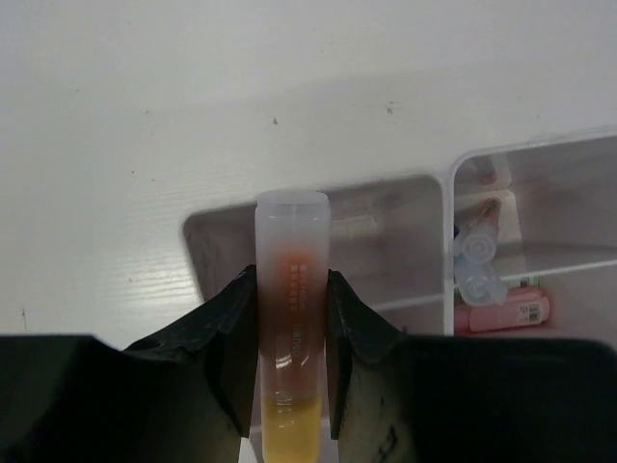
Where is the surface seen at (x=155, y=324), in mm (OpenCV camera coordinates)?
(-107, 63, 263)

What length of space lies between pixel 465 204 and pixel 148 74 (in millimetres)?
239

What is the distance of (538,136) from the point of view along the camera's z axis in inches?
10.34

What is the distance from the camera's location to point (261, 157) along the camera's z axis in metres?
0.265

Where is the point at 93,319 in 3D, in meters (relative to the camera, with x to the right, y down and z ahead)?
(-0.151, 0.060, 0.264)

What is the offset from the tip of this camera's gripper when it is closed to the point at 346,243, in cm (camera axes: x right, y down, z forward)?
(3.2, -1.1, 11.0)

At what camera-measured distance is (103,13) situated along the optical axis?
0.270 m

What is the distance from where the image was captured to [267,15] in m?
0.268

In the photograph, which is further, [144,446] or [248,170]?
[248,170]

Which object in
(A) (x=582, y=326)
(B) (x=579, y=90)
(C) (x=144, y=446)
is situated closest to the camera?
(C) (x=144, y=446)

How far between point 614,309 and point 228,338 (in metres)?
0.197

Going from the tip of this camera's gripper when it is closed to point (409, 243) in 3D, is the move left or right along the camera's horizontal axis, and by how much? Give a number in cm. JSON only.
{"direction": "right", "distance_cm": 5.3}

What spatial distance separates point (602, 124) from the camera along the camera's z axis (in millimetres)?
262

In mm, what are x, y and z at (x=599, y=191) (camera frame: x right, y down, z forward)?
(142, -21, 182)

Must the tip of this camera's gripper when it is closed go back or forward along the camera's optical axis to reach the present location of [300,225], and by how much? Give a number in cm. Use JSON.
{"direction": "back", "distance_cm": 2.6}

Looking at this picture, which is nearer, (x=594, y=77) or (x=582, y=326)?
(x=582, y=326)

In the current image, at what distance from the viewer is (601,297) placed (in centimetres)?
19.1

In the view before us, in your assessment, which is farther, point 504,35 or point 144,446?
point 504,35

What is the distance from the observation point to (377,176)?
264 mm

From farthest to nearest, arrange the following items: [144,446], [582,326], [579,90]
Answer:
1. [579,90]
2. [582,326]
3. [144,446]

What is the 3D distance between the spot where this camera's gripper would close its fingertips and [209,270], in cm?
3.4

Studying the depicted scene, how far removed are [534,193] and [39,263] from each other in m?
0.339

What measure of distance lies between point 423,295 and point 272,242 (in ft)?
0.223

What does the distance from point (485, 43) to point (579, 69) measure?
2.69 inches

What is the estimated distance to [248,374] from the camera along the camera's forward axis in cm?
10.7

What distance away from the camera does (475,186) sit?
0.789ft

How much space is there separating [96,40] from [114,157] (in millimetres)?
86
